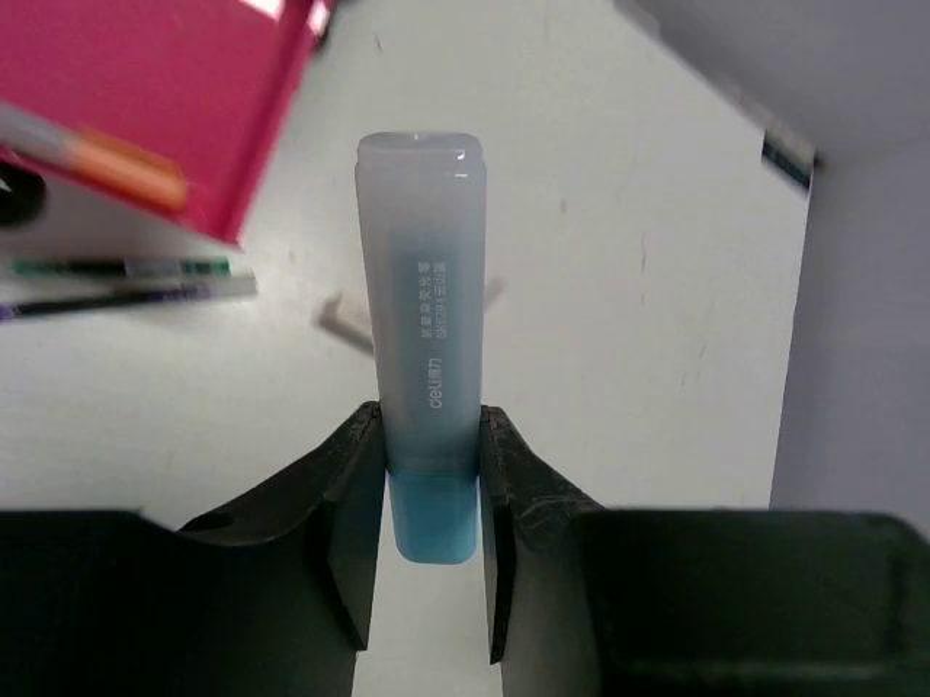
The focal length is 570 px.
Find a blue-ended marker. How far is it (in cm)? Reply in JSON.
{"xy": [422, 182], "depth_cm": 9.8}
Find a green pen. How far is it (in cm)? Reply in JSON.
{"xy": [23, 267], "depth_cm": 31.1}
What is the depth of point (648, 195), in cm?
57.1
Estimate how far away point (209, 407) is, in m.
0.362
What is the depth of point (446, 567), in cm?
44.9
